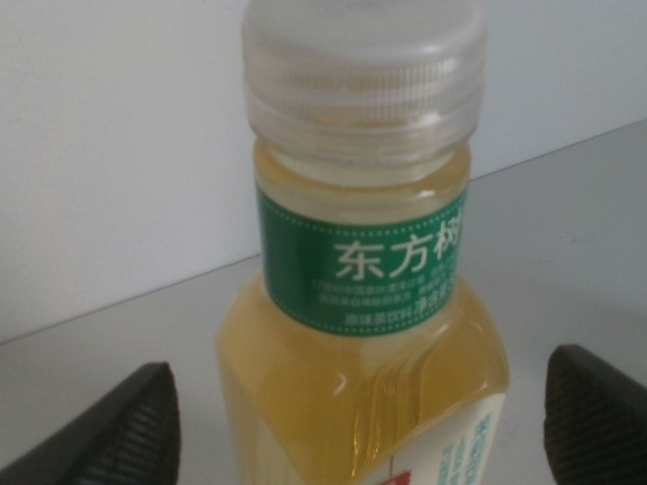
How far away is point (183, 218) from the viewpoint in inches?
12.61

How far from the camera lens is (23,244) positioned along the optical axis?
28.7 cm

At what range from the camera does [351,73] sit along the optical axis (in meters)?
0.32

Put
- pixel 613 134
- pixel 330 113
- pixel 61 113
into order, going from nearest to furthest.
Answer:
pixel 61 113
pixel 330 113
pixel 613 134

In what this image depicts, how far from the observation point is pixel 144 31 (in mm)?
255

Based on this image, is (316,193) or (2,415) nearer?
(2,415)

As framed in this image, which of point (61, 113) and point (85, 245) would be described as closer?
point (61, 113)

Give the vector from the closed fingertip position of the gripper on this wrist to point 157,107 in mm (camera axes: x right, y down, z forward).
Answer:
(-84, -90, 159)

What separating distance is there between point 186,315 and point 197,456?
8.4 centimetres

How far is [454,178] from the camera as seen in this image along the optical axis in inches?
15.69

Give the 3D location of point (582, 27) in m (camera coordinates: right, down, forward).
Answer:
(0.163, -0.135, 0.378)

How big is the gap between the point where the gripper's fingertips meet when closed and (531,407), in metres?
0.18

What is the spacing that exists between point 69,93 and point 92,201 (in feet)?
0.18

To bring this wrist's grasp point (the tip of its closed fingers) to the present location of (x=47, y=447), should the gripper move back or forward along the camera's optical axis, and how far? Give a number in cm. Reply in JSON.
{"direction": "back", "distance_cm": 3.2}

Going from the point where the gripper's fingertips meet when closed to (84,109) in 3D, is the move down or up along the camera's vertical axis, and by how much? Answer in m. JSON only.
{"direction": "up", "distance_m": 0.085}

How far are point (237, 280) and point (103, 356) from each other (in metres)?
0.08

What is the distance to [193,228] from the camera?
1.072 feet

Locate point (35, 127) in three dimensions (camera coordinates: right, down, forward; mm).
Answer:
(-118, -47, 259)

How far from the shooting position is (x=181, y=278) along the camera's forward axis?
0.34 meters

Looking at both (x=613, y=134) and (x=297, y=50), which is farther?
(x=613, y=134)

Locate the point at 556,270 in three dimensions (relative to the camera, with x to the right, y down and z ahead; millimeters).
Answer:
(133, 16, 344)

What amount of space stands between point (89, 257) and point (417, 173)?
0.20 meters

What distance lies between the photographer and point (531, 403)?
0.896ft

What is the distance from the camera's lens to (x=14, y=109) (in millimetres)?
251

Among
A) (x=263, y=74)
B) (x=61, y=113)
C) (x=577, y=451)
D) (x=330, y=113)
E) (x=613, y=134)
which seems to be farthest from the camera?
(x=613, y=134)

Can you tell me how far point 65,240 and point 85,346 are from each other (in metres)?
0.05

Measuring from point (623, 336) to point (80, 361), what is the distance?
0.27 metres
